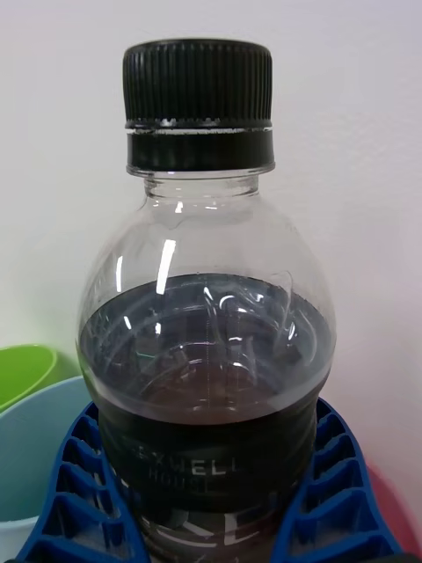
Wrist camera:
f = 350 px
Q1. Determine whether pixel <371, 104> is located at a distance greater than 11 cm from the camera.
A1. Yes

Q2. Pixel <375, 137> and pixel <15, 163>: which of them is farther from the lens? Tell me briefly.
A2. Of pixel <375, 137> and pixel <15, 163>, the one farther from the camera is pixel <15, 163>.

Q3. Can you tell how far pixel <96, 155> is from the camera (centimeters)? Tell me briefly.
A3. Looking through the camera, pixel <96, 155> is about 28.1 cm away.

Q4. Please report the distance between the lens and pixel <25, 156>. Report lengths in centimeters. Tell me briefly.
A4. From the lens, pixel <25, 156> is about 33.1 cm away.

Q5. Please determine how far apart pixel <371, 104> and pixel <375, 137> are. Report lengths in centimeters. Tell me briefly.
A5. Straight-line distance, pixel <371, 104> to pixel <375, 137>: 1.7 cm.

